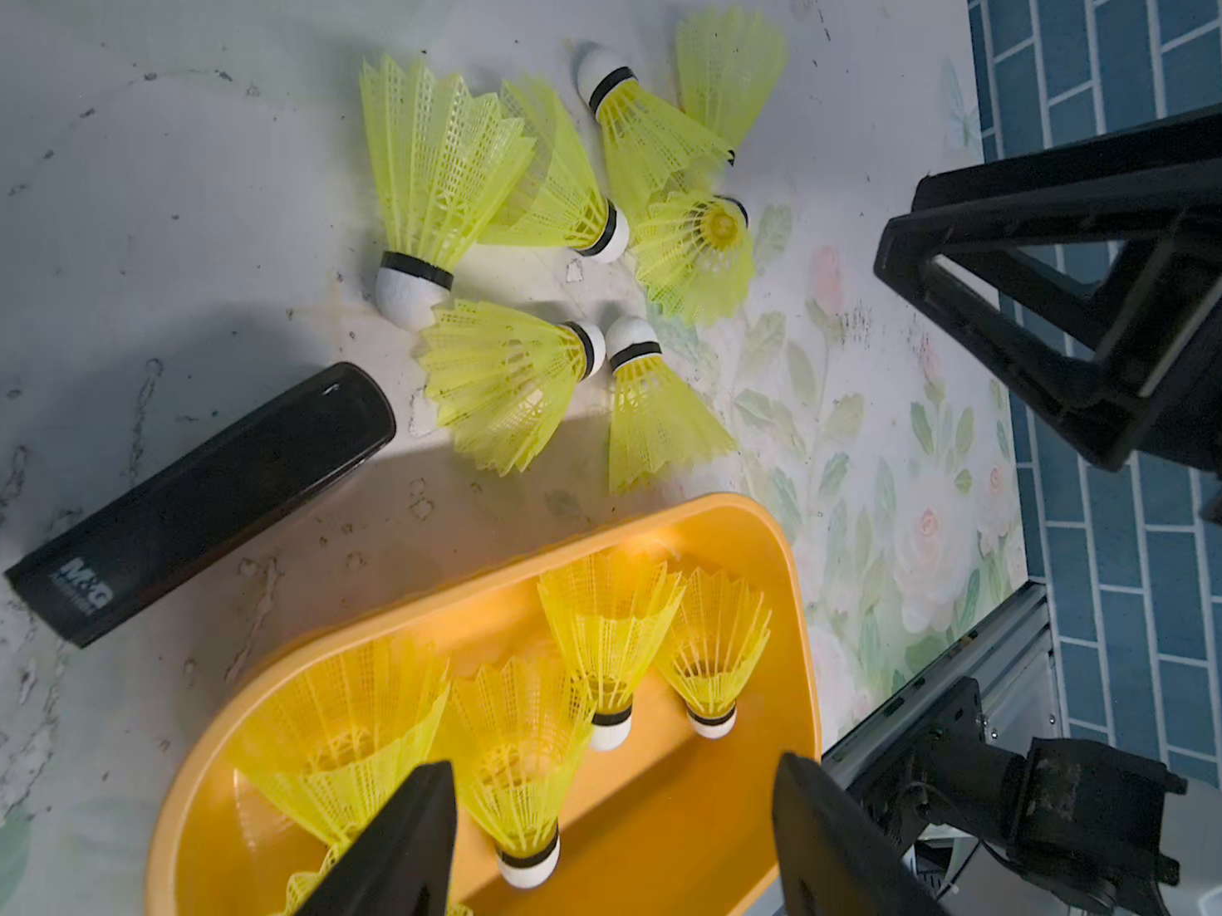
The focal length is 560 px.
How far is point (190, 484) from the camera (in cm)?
15.4
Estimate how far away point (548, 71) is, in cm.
27.1
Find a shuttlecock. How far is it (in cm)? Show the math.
Pixel: (451, 153)
Edges: (378, 196), (513, 186)
Apparent size = sqrt((513 - 378)^2 + (196 - 186)^2) = 135 px
Actual size ≈ 4.9 cm
Distance from the camera = focal length * actual size / apparent size = 560 * 4.9 / 135 = 20.3 cm
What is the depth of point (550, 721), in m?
0.229
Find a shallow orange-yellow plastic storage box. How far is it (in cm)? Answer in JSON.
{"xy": [667, 841], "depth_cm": 26.8}
